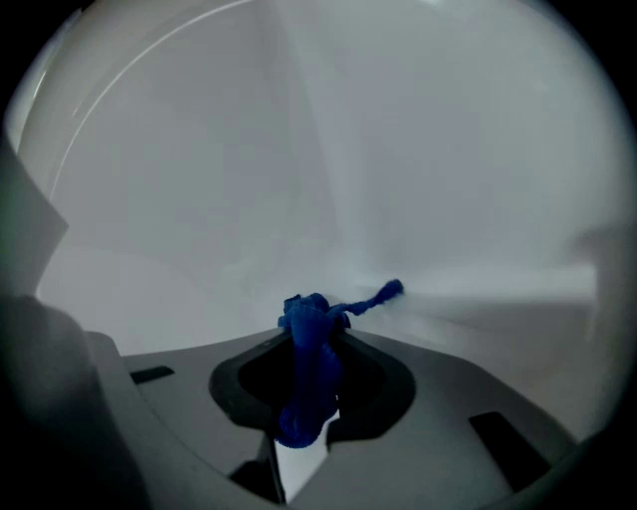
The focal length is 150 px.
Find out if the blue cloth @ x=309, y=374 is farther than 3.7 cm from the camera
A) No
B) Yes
B) Yes
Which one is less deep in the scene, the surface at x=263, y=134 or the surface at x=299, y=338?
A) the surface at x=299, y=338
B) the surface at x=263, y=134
A) the surface at x=299, y=338
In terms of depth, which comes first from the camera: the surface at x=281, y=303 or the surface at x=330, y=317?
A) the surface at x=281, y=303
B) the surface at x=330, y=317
B) the surface at x=330, y=317
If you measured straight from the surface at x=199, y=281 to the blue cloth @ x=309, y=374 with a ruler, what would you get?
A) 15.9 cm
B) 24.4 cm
A) 15.9 cm
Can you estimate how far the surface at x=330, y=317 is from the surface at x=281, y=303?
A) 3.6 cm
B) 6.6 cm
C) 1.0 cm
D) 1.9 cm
B) 6.6 cm
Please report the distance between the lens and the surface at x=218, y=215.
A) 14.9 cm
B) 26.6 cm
A) 14.9 cm
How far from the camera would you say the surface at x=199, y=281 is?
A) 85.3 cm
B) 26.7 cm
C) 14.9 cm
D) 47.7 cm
C) 14.9 cm
